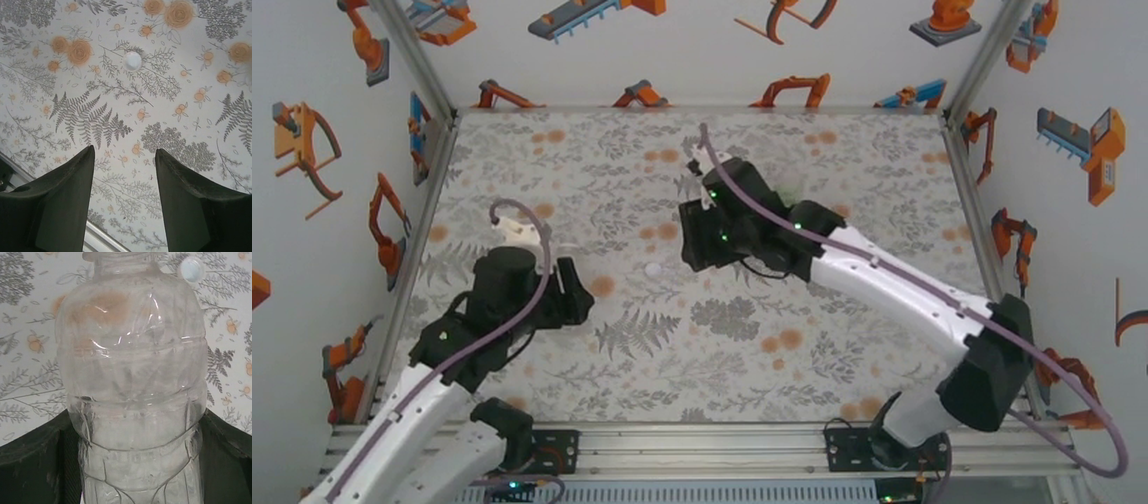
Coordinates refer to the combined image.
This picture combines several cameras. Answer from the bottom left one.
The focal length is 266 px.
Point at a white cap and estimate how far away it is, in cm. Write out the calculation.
Position in the image: (192, 269)
Edges: (181, 262), (202, 276)
Span in pixels = sqrt((202 - 181)**2 + (276 - 262)**2) = 25 px
Actual span ~ 3.0 cm
Depth = focal length * actual span / span in pixels = 266 * 3.0 / 25 = 31.9 cm
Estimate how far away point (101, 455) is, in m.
0.097
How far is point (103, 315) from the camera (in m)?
0.092
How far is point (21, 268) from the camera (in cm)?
26.2
